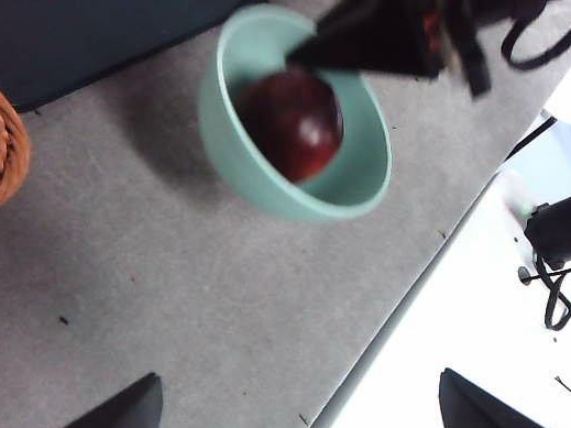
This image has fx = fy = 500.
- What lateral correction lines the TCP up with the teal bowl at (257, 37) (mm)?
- Left by 27mm
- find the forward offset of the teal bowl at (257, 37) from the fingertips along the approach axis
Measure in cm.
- ~21.7cm
